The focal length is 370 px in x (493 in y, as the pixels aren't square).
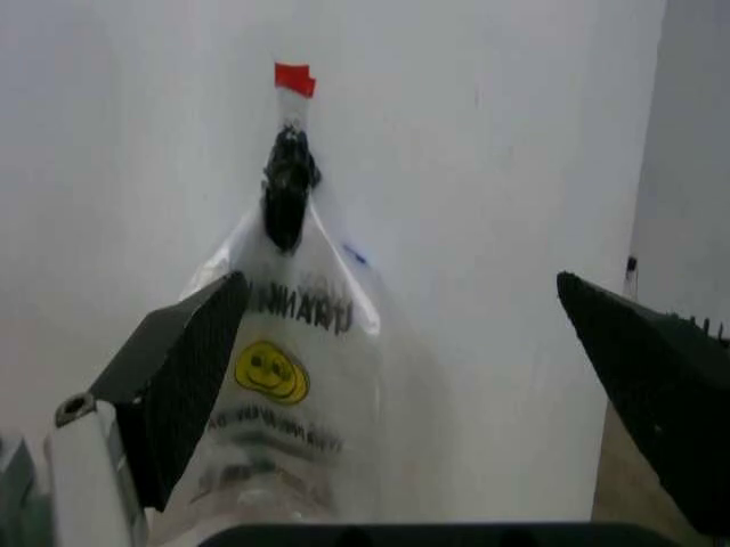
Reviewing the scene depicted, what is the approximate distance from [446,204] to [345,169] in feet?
0.504

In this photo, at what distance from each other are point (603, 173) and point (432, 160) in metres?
0.249

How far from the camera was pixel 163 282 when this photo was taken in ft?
1.853

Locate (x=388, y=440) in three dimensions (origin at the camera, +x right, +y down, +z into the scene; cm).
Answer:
(4.3, 19.2, 57.9)

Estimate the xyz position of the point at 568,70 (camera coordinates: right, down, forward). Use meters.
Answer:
(0.294, -0.220, 0.517)

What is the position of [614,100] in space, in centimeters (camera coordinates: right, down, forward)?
(36.1, -18.9, 52.0)

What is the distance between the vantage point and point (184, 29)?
0.526 meters

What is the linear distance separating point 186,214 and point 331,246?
232 mm

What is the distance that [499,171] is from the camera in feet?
1.753

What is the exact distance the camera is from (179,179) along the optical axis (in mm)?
548

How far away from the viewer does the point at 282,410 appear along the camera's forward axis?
54.8cm

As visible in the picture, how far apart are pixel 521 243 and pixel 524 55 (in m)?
0.200

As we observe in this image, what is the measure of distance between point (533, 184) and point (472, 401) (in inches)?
10.27

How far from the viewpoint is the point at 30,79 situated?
540 millimetres

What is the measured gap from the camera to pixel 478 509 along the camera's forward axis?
1.916 feet

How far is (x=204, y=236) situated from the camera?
1.824ft

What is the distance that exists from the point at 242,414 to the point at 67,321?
0.987 feet

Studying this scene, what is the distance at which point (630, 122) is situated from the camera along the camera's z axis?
1.718ft
